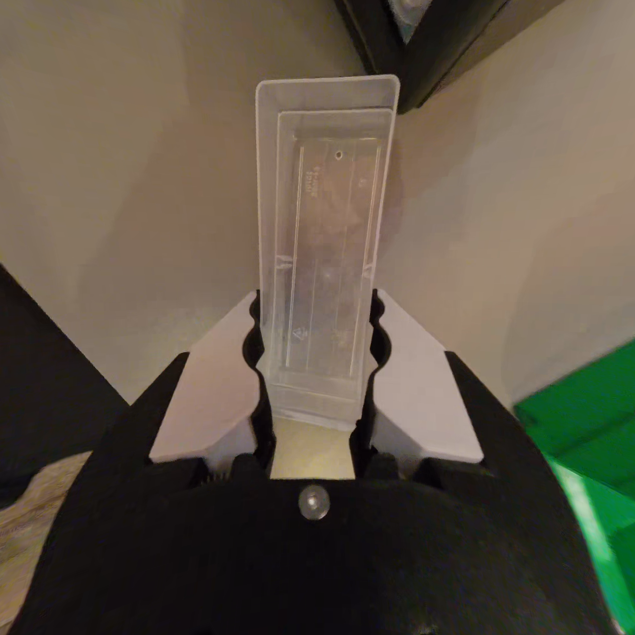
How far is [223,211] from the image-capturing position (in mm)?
158

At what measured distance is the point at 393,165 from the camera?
158 millimetres

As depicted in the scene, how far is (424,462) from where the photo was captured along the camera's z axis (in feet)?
0.204

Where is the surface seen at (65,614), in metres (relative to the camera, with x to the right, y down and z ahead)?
(-0.036, 0.042, 0.038)

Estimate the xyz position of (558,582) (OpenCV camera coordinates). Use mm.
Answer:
(39, 43, 43)

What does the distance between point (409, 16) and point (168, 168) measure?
0.133m

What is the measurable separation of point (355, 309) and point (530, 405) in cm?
15.8

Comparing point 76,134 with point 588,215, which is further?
point 588,215

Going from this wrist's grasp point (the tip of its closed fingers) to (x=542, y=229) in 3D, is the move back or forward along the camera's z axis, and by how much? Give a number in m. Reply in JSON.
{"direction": "forward", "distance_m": 0.022}

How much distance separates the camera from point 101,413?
22.3 centimetres

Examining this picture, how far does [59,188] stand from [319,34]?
16.3 centimetres

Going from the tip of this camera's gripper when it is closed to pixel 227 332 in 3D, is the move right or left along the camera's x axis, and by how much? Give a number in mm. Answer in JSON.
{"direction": "left", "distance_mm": 34}

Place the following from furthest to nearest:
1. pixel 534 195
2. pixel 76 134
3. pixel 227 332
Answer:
pixel 534 195
pixel 76 134
pixel 227 332

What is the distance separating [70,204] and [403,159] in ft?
0.633

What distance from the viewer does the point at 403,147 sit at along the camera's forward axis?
15.6cm

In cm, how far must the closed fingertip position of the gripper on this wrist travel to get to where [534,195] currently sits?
15.1

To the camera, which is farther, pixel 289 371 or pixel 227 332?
pixel 289 371

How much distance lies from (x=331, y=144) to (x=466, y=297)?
0.428 feet

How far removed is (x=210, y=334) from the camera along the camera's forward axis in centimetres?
9.8

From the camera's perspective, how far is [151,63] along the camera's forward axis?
13.7 cm

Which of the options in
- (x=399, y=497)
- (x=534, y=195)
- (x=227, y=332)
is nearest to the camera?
(x=399, y=497)

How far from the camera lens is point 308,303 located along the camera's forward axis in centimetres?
16.1

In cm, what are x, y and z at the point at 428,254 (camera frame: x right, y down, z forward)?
(7.2, -4.1, 17.4)

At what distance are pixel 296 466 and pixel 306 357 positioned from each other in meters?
0.100

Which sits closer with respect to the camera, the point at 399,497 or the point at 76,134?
the point at 399,497

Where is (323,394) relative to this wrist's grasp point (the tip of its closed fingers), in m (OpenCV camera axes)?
(0.003, 0.062, 0.012)

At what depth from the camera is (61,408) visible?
0.204 metres
